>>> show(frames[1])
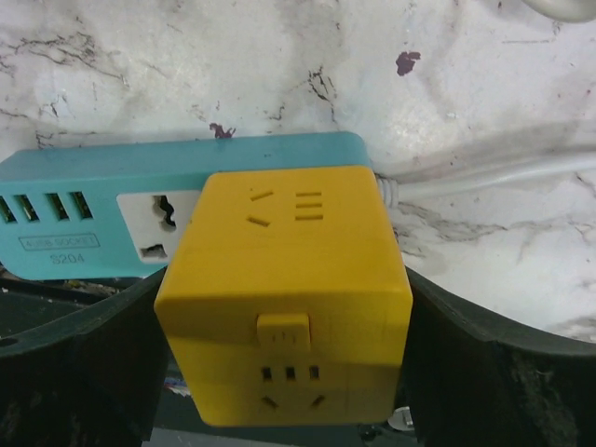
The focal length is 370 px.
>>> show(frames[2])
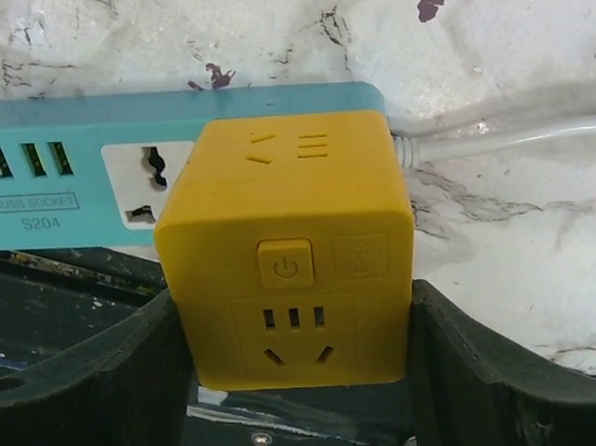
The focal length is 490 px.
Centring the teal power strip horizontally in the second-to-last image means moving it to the right.
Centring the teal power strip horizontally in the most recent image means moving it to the right.
